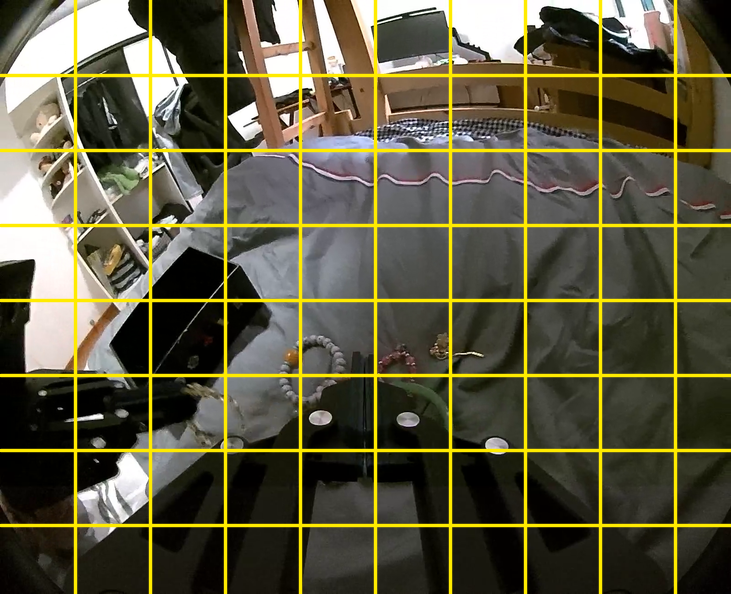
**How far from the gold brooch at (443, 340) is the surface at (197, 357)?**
23.3 cm.

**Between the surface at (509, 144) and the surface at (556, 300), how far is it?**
35.2 cm.

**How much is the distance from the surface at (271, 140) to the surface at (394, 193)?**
49.6 cm.

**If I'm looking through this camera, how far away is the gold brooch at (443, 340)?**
22.1 cm.

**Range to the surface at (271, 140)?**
65.4 cm.

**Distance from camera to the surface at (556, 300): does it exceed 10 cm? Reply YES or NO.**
YES.

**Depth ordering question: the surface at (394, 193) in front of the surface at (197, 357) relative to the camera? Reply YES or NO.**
NO.

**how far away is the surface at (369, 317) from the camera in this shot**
25.4 cm.

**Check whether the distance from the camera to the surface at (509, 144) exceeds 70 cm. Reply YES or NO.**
NO.

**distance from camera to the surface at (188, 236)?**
35.1 cm.

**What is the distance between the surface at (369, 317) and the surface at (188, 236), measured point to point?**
30.0 cm.

